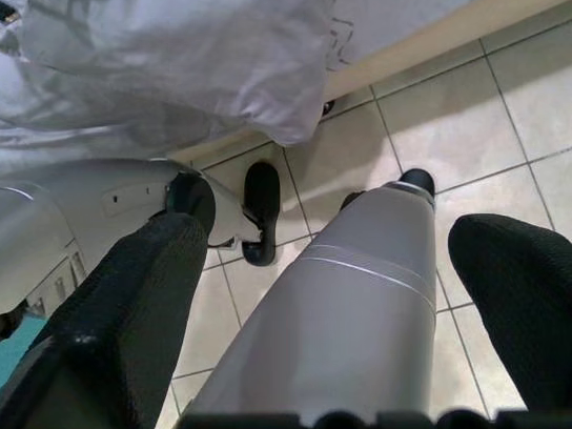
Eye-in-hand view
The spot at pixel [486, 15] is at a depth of 474 mm.
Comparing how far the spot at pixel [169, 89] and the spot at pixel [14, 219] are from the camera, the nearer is the spot at pixel [14, 219].
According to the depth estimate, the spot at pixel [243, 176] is 755 mm from the camera.
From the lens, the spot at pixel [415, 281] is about 202 mm away.
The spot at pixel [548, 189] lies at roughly 616 mm from the camera.
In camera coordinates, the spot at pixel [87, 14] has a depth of 289 mm.
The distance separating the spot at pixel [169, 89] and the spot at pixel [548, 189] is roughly 563 mm.
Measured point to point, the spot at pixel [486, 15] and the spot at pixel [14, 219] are 506 mm apart.
